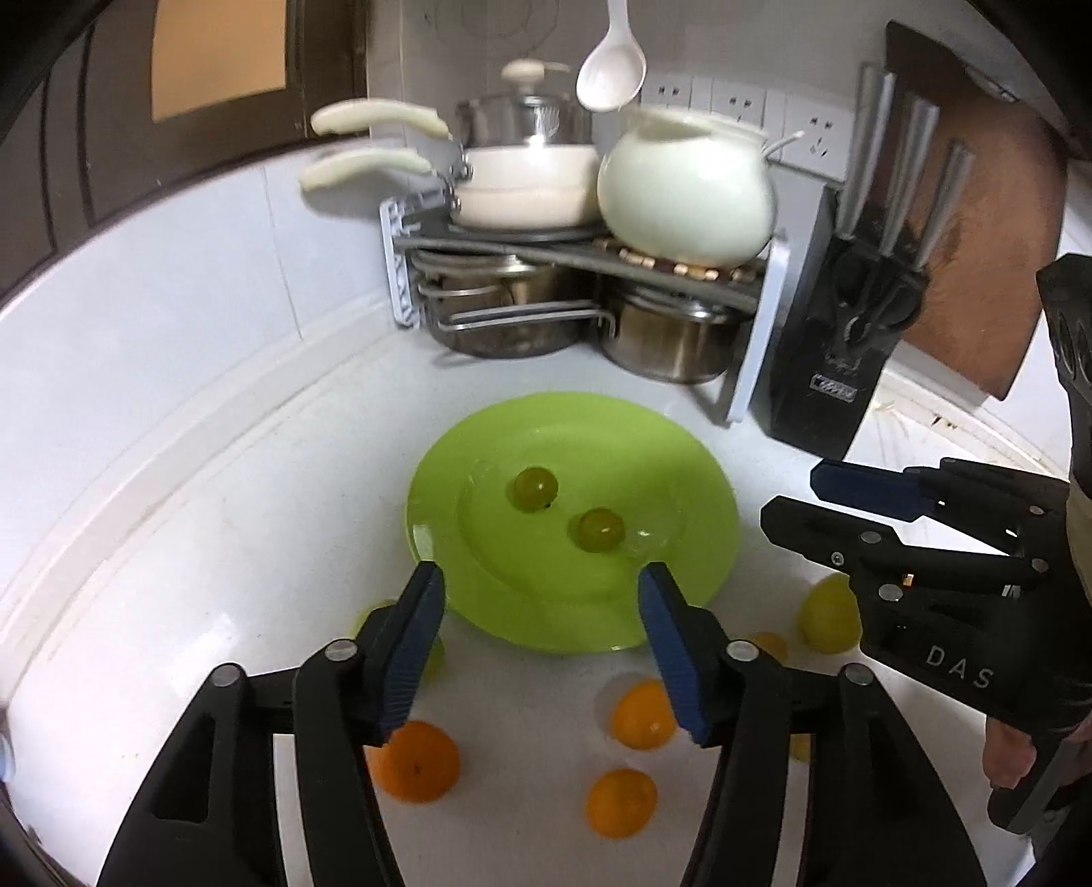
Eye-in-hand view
Which is shorter in length in real life, the green fruit at 536,484 or the green plate at 517,577?
=> the green fruit
Using the green fruit at 536,484 as the baseline, is the orange at 620,805 farther from the camera or closer to it?
=> closer
The green fruit at 536,484 is fixed in place; which horizontal direction should the black knife block at 820,392 be shifted to reach it?
=> left
Compared with the black knife block at 820,392, is the green plate at 517,577 further right or left in the photo?
=> left
To put the black knife block at 820,392 at the orange at 620,805, which way in the frame must it move? Answer with up or down.
=> down
